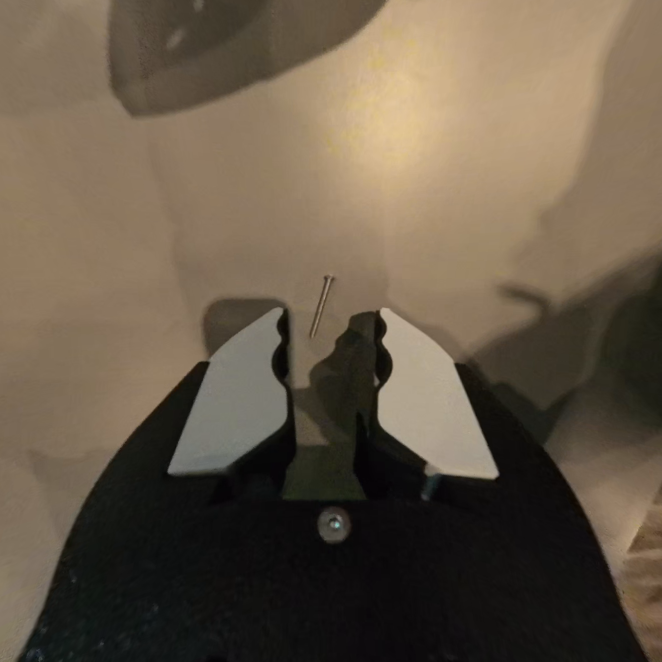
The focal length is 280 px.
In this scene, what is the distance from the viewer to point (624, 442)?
19.7 cm

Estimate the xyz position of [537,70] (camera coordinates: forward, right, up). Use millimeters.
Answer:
(122, 91, 115)

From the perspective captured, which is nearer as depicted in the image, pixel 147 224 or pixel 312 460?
pixel 147 224

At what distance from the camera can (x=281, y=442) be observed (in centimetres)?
7.0

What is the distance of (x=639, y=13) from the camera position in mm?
117

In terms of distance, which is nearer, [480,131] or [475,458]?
[475,458]

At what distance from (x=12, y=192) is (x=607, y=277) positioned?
0.307 metres

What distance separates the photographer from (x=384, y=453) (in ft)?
0.234

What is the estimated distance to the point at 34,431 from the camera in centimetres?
17.4

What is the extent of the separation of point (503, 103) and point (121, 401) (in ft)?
0.841

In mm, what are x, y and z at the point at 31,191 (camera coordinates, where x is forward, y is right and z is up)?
(130, -140, 65)

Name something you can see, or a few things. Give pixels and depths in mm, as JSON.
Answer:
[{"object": "grey table", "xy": [394, 179], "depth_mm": 135}, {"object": "thin silver screw", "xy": [321, 306], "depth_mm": 154}]

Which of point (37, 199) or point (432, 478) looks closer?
point (432, 478)

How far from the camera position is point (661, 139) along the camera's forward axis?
13.4 cm

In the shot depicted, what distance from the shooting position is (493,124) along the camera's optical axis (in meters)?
0.129

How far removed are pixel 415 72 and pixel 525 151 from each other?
0.064 metres

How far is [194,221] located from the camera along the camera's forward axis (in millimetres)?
138

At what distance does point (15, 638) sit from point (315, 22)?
49.2 cm
